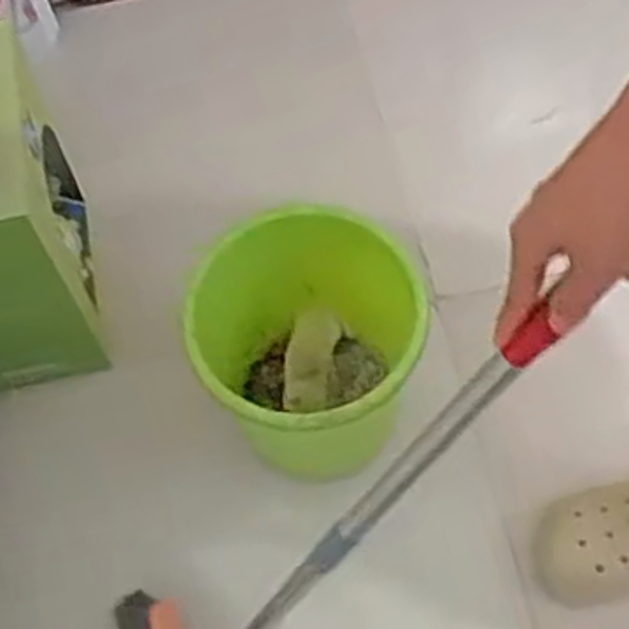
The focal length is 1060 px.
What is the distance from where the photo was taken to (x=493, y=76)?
5.055 feet

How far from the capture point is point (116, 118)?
4.793ft

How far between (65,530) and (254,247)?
0.40 meters

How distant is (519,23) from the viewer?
1.57 m

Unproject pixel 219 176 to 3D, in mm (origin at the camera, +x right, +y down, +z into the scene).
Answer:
(-135, -197, 1494)

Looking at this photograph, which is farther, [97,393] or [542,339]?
[97,393]

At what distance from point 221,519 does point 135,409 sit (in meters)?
0.18

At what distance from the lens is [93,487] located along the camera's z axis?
1246 millimetres

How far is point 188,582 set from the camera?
1187mm

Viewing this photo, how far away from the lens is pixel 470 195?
1.49 metres

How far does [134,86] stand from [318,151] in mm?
277

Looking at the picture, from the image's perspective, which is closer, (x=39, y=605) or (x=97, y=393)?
(x=39, y=605)

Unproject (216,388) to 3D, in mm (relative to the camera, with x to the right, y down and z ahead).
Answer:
(-88, 66, 949)

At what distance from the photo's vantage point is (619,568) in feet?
3.59

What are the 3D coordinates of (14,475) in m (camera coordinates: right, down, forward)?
(-0.351, 0.188, 1.237)

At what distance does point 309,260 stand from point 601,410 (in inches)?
16.56

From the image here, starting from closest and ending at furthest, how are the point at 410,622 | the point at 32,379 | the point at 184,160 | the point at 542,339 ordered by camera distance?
1. the point at 542,339
2. the point at 410,622
3. the point at 32,379
4. the point at 184,160

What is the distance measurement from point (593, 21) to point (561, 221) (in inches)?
45.91

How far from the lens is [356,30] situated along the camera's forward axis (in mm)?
1576

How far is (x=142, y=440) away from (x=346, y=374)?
26.1cm

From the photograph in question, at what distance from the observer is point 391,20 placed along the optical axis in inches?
62.39

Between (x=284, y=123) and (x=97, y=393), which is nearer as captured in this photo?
(x=97, y=393)

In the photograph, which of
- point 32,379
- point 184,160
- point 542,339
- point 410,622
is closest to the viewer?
point 542,339
